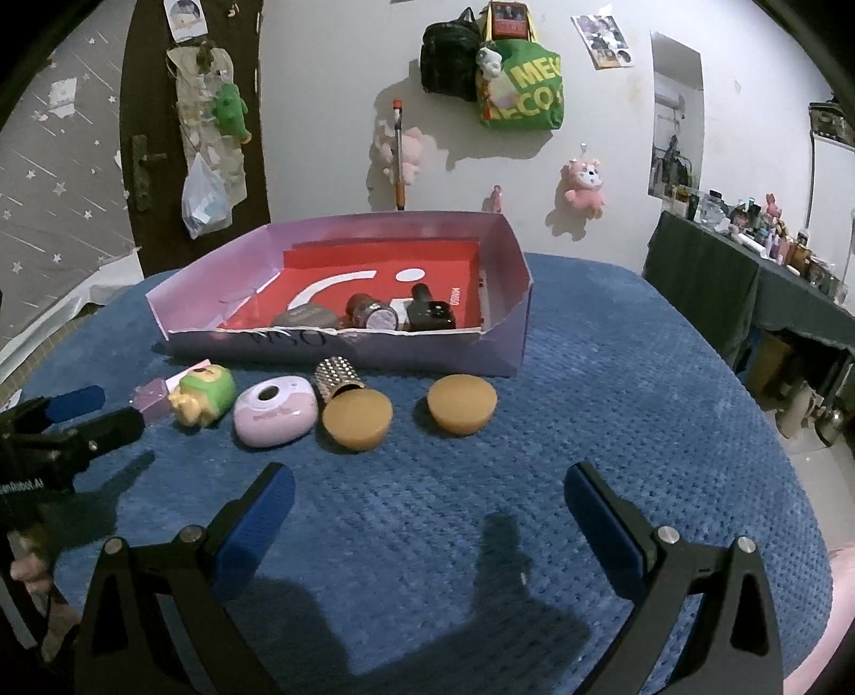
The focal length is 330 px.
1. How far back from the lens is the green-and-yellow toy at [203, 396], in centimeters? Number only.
16.5
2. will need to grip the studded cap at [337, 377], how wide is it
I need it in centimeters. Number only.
2.5
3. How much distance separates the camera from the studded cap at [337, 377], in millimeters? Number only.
182
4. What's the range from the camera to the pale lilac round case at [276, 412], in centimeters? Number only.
16.0
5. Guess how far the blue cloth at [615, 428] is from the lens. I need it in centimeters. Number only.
17.1
